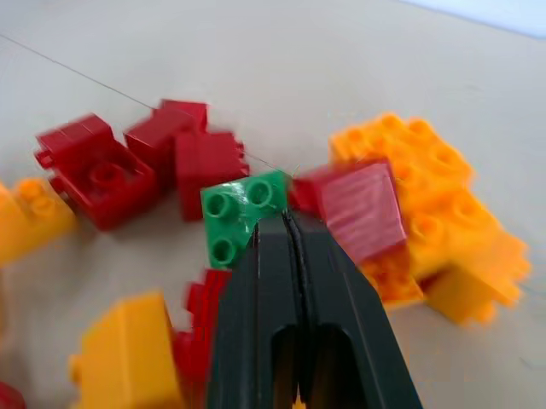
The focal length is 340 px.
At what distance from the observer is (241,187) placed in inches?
4.66

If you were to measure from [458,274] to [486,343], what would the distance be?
3.4 cm

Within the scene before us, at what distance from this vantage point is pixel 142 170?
6.38 inches

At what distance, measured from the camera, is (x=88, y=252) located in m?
0.159

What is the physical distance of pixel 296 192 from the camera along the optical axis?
4.31 inches

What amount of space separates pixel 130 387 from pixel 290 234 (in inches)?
2.34

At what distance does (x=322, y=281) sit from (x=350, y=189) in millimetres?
47

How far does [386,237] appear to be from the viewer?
0.103 meters

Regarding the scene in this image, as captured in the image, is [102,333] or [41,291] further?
[41,291]

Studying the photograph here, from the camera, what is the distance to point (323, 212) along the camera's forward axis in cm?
10.2

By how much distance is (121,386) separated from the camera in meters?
0.088

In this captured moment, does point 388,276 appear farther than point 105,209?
No

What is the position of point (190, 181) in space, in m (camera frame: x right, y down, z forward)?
(-0.035, -0.010, 0.149)

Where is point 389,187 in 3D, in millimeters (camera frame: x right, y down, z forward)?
(38, -5, 106)

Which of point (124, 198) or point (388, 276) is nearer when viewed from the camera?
point (388, 276)

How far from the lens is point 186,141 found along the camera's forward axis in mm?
161

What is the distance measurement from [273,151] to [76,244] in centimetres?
11.1
